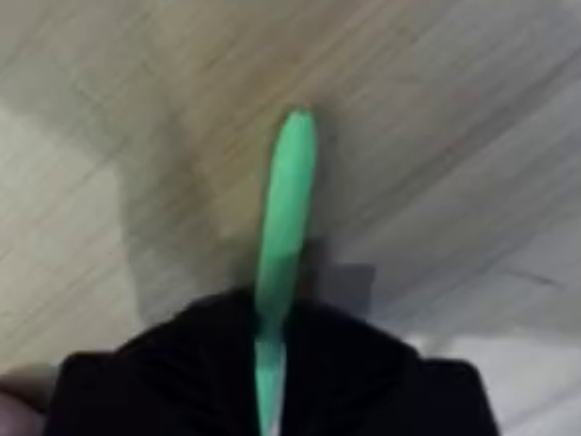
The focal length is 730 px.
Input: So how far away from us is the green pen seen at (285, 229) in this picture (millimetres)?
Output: Around 177 mm.
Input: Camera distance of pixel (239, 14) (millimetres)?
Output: Depth: 159 mm.
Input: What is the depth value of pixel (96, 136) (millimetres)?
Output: Maybe 174 mm.
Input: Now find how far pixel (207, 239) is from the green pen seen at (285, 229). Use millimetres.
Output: That's roughly 24 mm.
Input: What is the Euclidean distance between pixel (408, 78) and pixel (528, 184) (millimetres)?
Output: Roughly 42 mm.
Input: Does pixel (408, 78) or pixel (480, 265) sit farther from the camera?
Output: Pixel (480, 265) is deeper.
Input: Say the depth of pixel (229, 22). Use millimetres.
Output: Somewhere near 160 mm.
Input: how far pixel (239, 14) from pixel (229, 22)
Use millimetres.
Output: Straight line: 3 mm.
